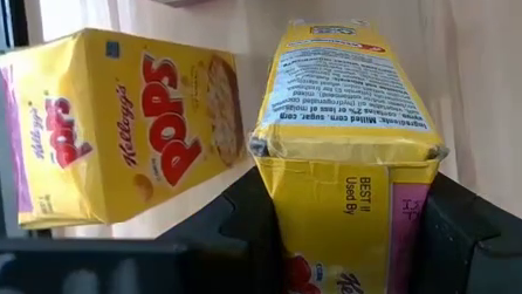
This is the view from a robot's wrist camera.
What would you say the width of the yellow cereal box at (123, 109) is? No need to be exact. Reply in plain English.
It's about 0.07 m across.
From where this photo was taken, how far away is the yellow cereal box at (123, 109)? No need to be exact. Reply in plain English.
Depth: 0.15 m.
